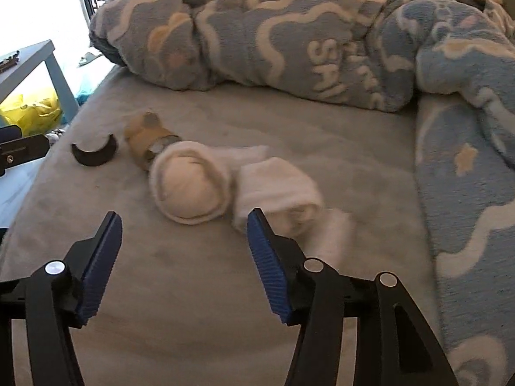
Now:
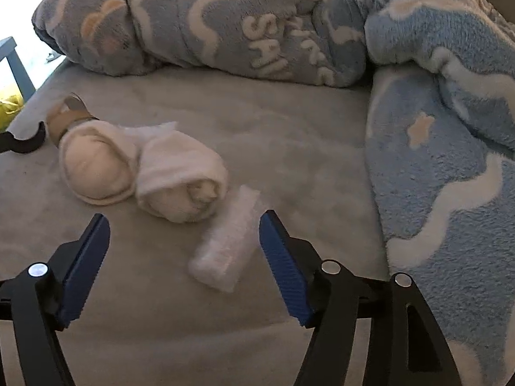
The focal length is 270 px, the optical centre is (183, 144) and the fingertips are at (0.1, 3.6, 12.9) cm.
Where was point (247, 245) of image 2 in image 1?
[340, 262]
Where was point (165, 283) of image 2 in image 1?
[261, 300]
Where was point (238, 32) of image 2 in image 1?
[303, 56]
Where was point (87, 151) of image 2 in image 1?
[186, 172]
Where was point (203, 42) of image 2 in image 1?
[270, 63]
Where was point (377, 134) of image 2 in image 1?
[427, 161]
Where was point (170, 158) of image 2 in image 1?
[275, 184]
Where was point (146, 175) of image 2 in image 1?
[251, 199]
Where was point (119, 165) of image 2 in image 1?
[212, 186]
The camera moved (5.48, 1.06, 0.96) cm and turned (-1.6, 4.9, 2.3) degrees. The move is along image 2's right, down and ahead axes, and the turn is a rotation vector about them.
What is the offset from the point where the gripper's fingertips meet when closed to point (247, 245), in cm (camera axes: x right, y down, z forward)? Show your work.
Match in image 1: (340, 262)
Lens distortion: too large to triangulate
Depth by eye ≈ 14.1 cm
Right of the camera ≈ 3.6 cm
Down from the camera ≈ 5.7 cm
Offset = (right, down, depth) - fingertips = (3.6, 5.7, 14.1) - (0.1, 3.6, 12.9) = (3.5, 2.1, 1.2) cm
Between the fingers? no
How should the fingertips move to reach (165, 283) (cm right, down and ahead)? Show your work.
Match in image 1: (261, 300)
Lens distortion: too large to triangulate
Depth by eye ≈ 15.1 cm
Right of the camera ≈ -1.2 cm
Down from the camera ≈ 8.6 cm
Offset = (right, down, depth) - fingertips = (-1.2, 8.6, 15.1) - (0.1, 3.6, 12.9) = (-1.3, 5.0, 2.2) cm
Between the fingers? no
